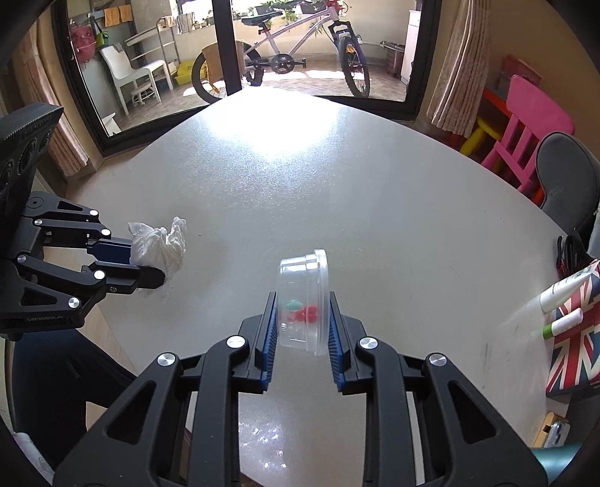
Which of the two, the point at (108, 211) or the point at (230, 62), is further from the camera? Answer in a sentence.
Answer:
Between the point at (108, 211) and the point at (230, 62), the one lying at greater depth is the point at (230, 62).
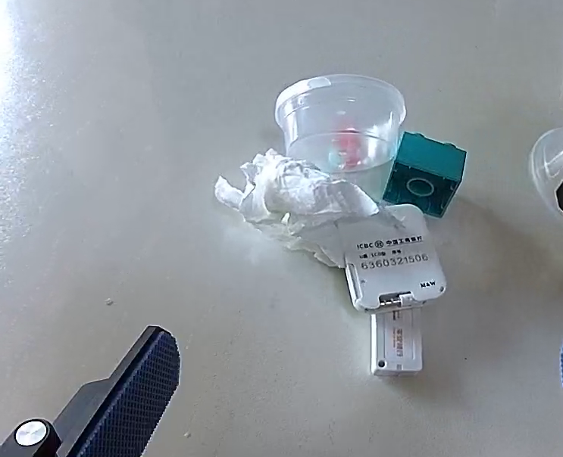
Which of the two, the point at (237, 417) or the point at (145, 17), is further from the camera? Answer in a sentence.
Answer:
Between the point at (237, 417) and the point at (145, 17), the one lying at greater depth is the point at (145, 17).
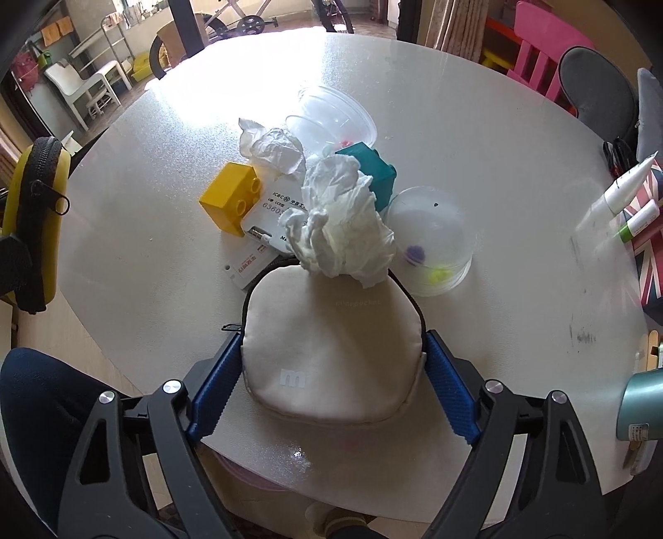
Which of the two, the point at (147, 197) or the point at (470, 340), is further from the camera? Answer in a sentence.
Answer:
Between the point at (147, 197) and the point at (470, 340), the one lying at greater depth is the point at (147, 197).
